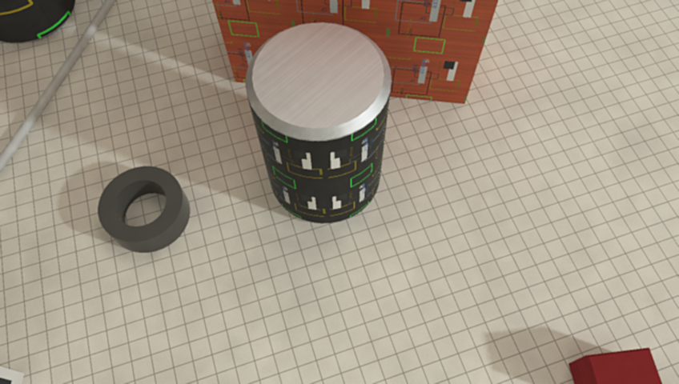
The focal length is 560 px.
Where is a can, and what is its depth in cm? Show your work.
Pixel: (320, 118)
Edge pixels: (252, 115), (385, 130)
Size in the image = √((385 − 252)² + (130 − 115)²) = 134 px
Actual size ≈ 7.0 cm
Depth = focal length × actual size ÷ size in the image = 560 × 7.0 ÷ 134 = 29.3 cm
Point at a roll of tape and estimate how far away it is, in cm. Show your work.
Pixel: (134, 190)
Edge pixels: (114, 178), (175, 239)
Size in the image = √((175 − 114)² + (239 − 178)²) = 86 px
Actual size ≈ 5.6 cm
Depth = focal length × actual size ÷ size in the image = 560 × 5.6 ÷ 86 = 36.5 cm
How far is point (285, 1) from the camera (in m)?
0.33
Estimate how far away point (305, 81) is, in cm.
27.8
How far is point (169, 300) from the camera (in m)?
0.34
